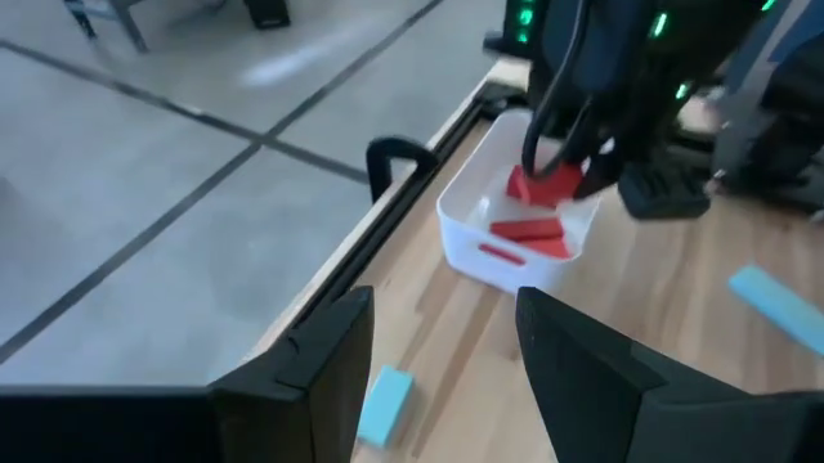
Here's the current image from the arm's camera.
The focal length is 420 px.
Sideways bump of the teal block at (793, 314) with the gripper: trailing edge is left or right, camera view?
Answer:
Left.
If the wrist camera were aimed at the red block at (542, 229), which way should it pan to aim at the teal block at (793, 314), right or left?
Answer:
Right.
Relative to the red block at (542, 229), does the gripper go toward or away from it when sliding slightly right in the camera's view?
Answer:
Toward.
